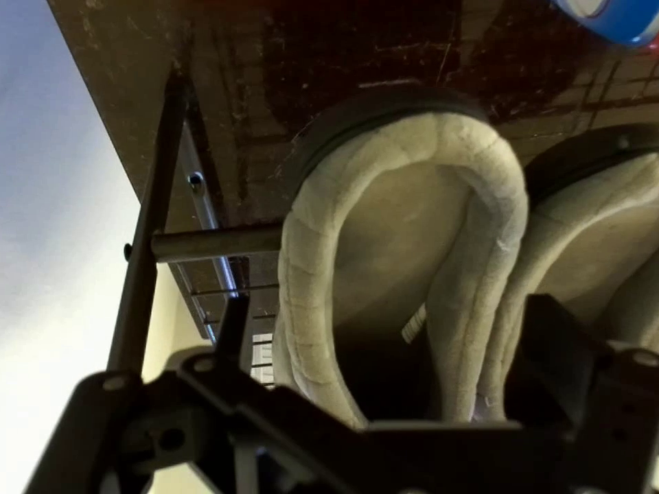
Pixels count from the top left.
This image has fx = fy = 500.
further back: the point at (52, 217) or the point at (168, 195)	point at (52, 217)
distance camera to the point at (449, 336) (m)	0.223
farther one between the point at (339, 114) and the point at (281, 449)	point at (339, 114)
the point at (261, 245) depth estimate (m)	0.239
range to the point at (480, 361) (m)	0.229
the point at (480, 361) ↔ the point at (281, 449) distance (m)	0.164
